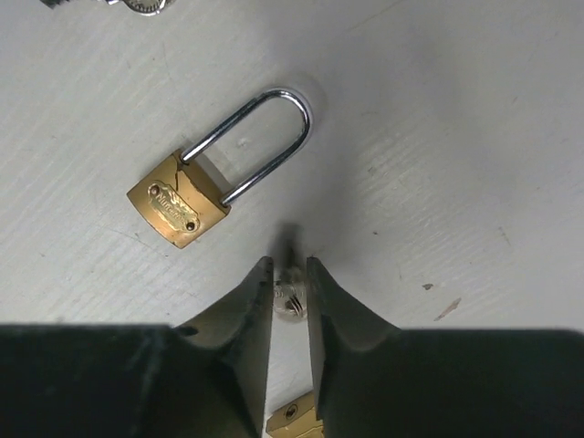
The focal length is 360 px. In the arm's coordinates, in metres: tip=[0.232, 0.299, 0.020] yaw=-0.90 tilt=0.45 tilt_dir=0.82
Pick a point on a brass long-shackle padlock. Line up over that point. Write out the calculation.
Brass long-shackle padlock: at (179, 200)
Where the gripper would land: (290, 261)
Gap right in the picture ≈ -0.039 m
Gap up in the picture ≈ 0.031 m
Picture right, in the arm's axes = (cos(yaw), sin(yaw)) = (cos(-0.90), sin(-0.90)) = (0.622, -0.783)
Picture up, in the arm's axes = (-sin(yaw), cos(yaw)) = (0.783, 0.622)
Move = gap right * picture right + gap up * picture up = -0.039 * (0.622, -0.783) + 0.031 * (0.783, 0.622) = (0.000, 0.050) m
New position = tip + move = (0.232, 0.299) + (0.000, 0.050) = (0.232, 0.349) m
Length of the move = sqrt(0.000^2 + 0.050^2) = 0.050 m
Lined up already (within 0.02 m)? 0.050 >= 0.02, so no
